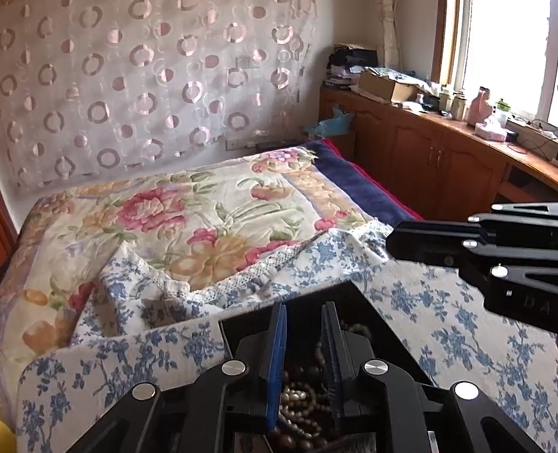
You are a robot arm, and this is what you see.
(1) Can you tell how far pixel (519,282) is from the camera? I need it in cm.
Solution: Approximately 8.3 centimetres.
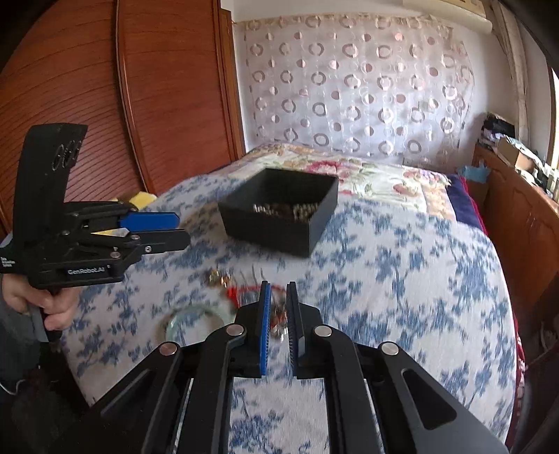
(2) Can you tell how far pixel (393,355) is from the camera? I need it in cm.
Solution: Approximately 6.1 centimetres.
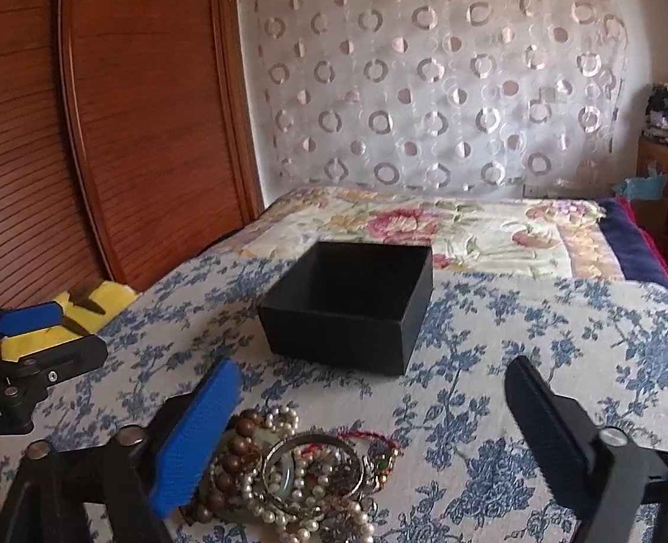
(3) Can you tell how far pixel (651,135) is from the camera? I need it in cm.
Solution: Approximately 136.7 centimetres.
